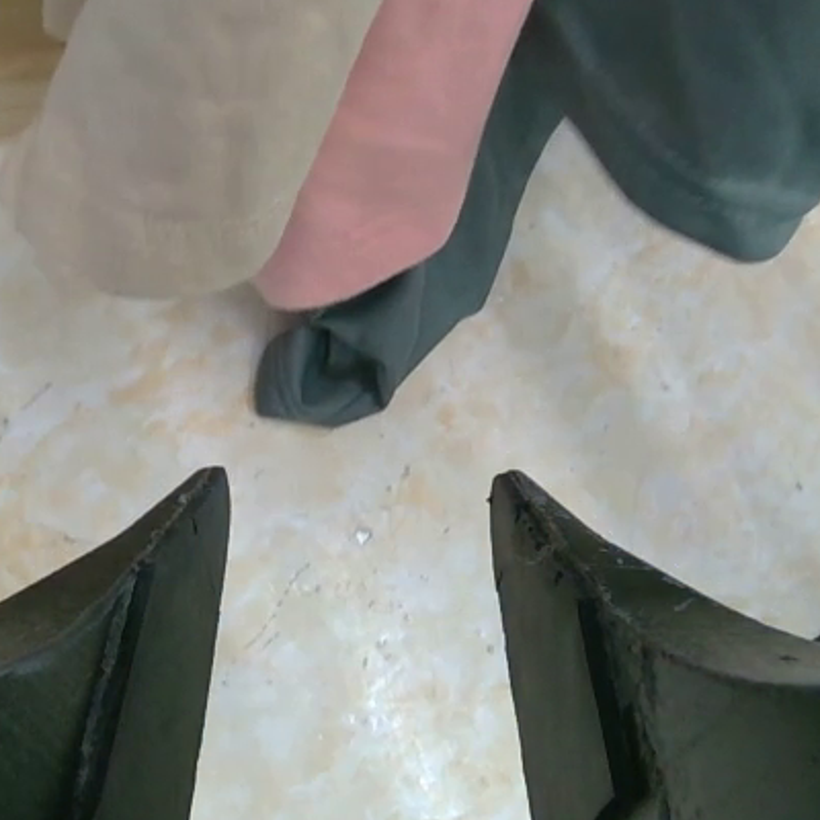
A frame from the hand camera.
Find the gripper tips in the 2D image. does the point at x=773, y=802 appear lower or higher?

Lower.

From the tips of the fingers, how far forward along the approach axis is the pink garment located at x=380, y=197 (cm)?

10.4 cm.

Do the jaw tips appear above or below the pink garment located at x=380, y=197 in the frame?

Below.

